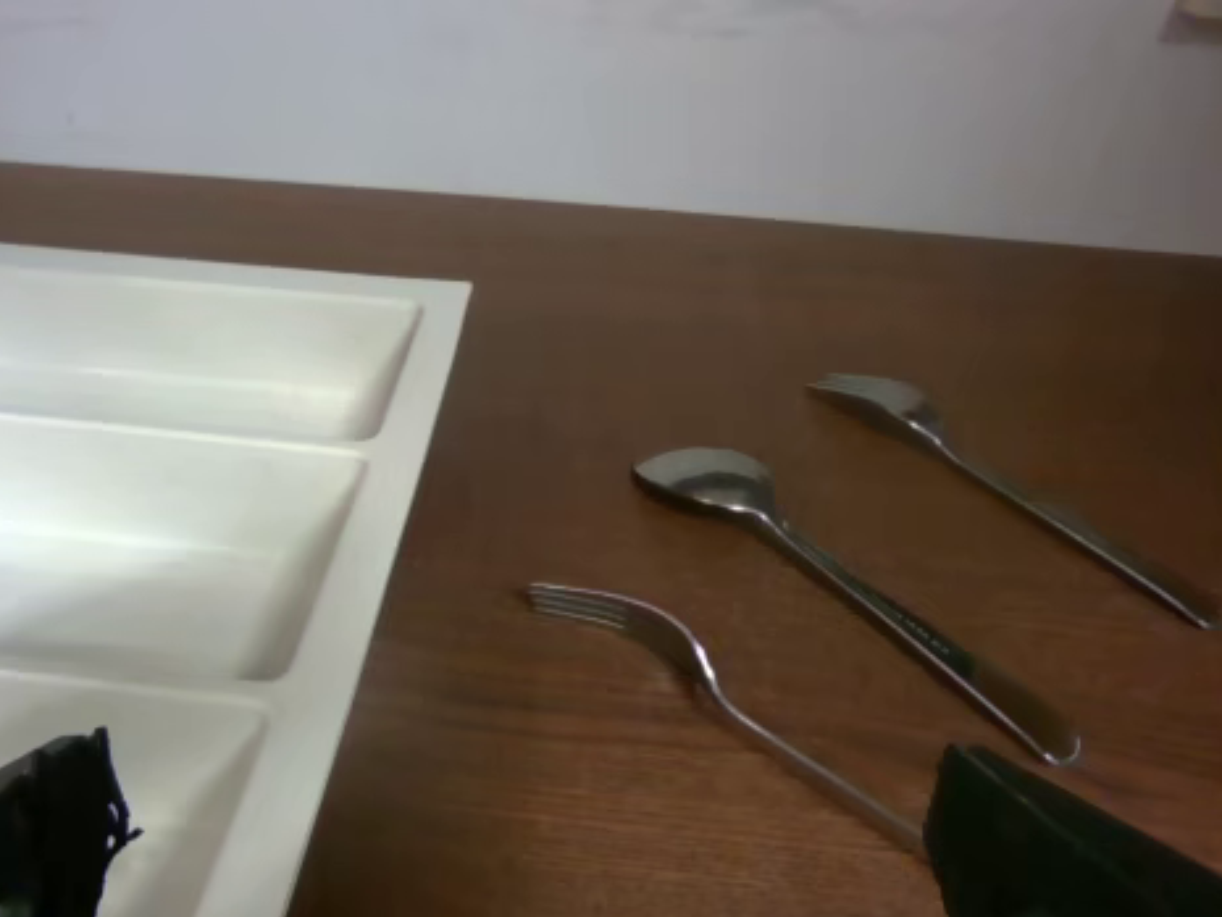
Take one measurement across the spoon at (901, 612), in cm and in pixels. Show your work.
Real span ≈ 17.9 cm
Opposite edges: (664, 452), (1074, 728)
Span in pixels = √((1074 - 664)² + (728 - 452)²) = 494 px
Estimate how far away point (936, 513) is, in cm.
35.7
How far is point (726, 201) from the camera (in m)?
0.580
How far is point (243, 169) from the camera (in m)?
0.595
